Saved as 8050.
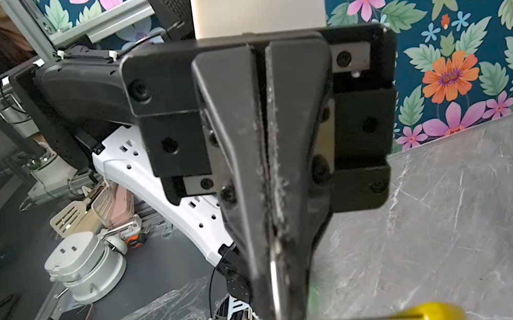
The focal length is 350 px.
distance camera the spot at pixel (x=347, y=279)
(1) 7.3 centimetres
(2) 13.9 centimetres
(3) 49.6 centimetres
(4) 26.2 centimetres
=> (3) 49.6 centimetres
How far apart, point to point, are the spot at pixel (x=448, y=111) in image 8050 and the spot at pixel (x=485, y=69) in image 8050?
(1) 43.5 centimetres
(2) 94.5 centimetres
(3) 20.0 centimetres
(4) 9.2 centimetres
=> (4) 9.2 centimetres
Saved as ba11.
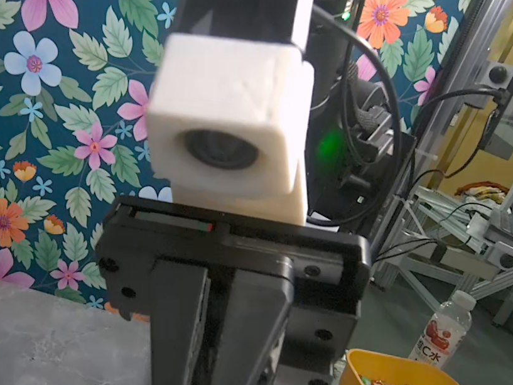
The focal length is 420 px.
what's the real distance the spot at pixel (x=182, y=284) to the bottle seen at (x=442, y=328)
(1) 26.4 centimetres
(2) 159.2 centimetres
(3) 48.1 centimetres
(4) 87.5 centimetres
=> (4) 87.5 centimetres
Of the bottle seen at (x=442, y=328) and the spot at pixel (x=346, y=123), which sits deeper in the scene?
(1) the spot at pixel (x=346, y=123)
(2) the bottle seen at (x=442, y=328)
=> (2) the bottle seen at (x=442, y=328)
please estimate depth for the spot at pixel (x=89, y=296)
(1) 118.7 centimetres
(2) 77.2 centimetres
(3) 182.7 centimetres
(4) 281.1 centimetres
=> (2) 77.2 centimetres
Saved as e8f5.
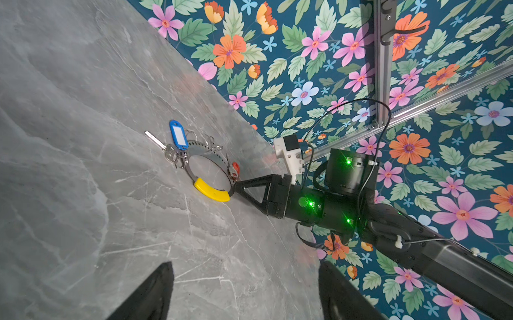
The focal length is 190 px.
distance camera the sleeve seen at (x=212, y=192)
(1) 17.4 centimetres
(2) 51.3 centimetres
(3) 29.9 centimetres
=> (3) 29.9 centimetres
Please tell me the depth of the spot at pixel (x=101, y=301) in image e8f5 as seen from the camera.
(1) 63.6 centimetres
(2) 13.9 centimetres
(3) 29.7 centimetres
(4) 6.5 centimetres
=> (2) 13.9 centimetres
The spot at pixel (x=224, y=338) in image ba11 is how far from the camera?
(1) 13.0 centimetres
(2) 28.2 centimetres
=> (1) 13.0 centimetres
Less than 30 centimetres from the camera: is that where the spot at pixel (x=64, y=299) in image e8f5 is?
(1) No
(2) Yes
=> (2) Yes
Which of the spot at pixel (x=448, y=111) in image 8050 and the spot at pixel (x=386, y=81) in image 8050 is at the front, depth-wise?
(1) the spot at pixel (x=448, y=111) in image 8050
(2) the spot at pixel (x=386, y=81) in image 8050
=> (2) the spot at pixel (x=386, y=81) in image 8050
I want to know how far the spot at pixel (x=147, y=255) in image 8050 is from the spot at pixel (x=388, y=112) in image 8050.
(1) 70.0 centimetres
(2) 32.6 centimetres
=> (1) 70.0 centimetres
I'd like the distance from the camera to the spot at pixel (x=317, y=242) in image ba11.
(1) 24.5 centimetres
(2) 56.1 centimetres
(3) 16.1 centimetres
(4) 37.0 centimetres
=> (3) 16.1 centimetres
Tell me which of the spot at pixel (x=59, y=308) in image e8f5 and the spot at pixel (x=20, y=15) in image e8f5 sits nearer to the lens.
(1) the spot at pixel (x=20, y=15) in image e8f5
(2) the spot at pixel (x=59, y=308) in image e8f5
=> (2) the spot at pixel (x=59, y=308) in image e8f5
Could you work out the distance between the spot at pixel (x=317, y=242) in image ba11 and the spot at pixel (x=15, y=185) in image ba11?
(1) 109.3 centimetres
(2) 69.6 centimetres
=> (2) 69.6 centimetres
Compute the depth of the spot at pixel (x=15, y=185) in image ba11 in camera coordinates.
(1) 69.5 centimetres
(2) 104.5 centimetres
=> (1) 69.5 centimetres
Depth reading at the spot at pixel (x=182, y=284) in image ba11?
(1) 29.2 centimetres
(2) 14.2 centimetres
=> (2) 14.2 centimetres
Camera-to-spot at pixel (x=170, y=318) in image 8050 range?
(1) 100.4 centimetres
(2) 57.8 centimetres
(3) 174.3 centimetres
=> (2) 57.8 centimetres
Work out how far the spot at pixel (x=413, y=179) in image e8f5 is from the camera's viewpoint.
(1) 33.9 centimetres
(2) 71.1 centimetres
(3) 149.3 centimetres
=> (2) 71.1 centimetres
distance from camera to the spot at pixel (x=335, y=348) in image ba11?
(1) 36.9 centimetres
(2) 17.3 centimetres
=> (2) 17.3 centimetres
